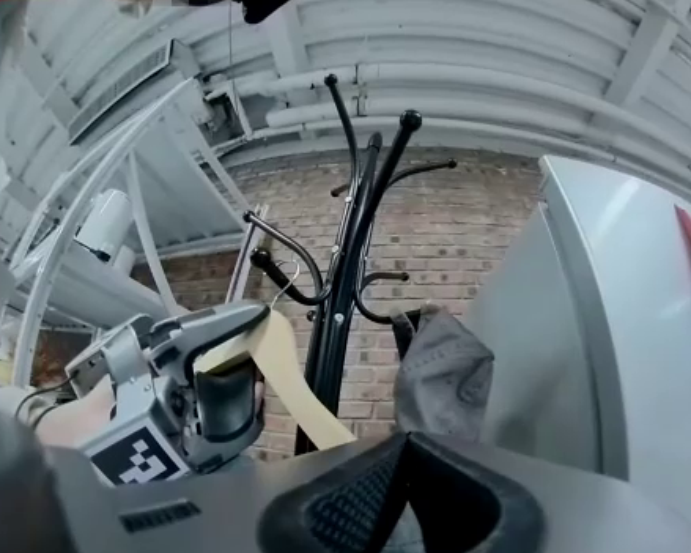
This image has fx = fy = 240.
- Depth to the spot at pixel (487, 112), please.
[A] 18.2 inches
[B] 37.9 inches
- B
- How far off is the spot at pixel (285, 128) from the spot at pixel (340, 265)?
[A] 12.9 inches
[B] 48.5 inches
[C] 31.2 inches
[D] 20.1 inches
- B
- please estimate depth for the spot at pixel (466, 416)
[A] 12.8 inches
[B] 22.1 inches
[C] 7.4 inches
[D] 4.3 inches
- C
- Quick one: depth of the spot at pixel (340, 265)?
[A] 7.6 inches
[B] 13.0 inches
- B
